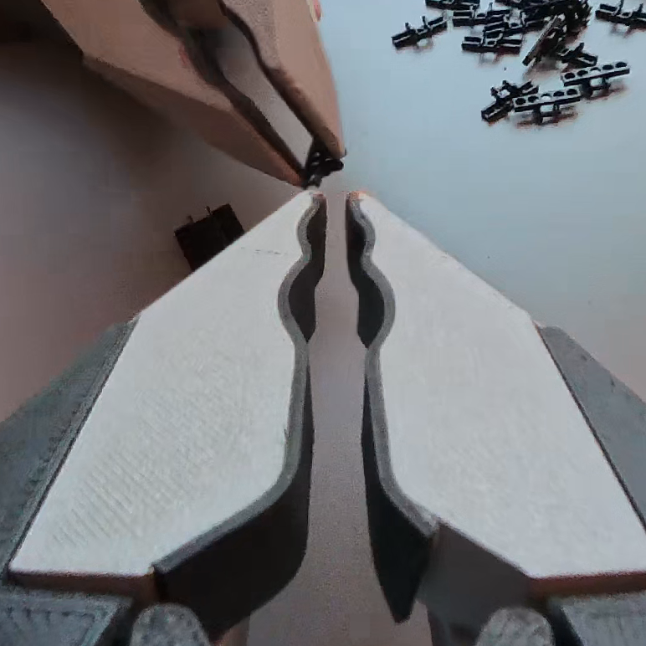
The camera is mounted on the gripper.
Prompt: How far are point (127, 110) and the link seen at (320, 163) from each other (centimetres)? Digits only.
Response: 13

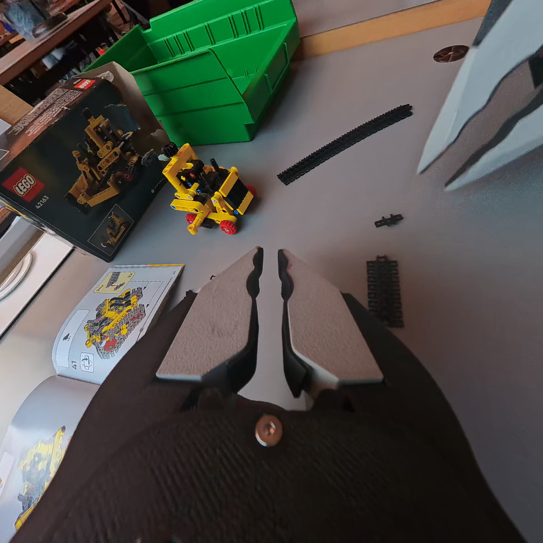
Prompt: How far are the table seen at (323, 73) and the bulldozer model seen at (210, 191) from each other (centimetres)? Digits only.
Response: 28

